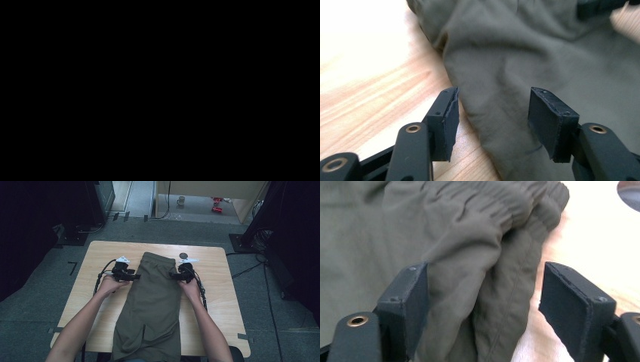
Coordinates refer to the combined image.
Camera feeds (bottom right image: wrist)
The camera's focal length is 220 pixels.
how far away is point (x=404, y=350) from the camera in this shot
68 millimetres.
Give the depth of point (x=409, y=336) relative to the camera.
70 millimetres.
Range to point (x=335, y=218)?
153 millimetres.
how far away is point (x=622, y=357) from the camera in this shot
62 millimetres.
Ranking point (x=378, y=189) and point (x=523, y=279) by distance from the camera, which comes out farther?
Point (x=378, y=189).
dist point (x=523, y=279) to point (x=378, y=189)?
126 millimetres.
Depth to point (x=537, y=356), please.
119 millimetres.
